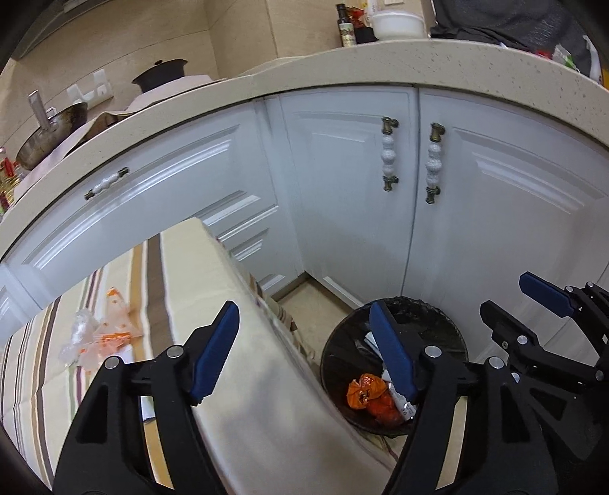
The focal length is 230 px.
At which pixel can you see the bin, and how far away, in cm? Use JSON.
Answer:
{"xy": [419, 307], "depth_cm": 42.0}

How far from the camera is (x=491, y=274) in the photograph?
0.282 metres

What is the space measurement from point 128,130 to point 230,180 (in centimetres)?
28.8

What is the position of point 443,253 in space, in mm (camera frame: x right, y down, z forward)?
(235, 13, 354)

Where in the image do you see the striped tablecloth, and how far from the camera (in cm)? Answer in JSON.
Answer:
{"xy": [247, 400], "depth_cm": 13.7}

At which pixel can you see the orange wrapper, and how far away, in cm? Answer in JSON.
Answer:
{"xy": [364, 392], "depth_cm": 37.0}

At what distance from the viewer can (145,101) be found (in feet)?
1.372

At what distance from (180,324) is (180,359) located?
0.511ft

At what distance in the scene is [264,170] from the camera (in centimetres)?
60.5

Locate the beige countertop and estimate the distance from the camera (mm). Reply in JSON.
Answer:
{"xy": [381, 65], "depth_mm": 229}

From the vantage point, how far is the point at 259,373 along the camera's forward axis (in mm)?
154

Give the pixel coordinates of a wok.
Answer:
(53, 130)

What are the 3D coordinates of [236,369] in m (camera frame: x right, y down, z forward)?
(-0.053, 0.095, 0.158)

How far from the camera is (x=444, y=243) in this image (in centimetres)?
34.1

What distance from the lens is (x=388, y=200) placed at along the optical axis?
39.2 cm

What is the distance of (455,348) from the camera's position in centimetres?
34.1

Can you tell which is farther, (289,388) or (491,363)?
(289,388)

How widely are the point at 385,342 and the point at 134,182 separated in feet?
1.768

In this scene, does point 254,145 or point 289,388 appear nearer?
point 289,388

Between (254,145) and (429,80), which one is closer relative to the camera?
(429,80)

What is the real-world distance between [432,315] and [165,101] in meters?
0.693

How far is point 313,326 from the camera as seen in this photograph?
32.16 inches
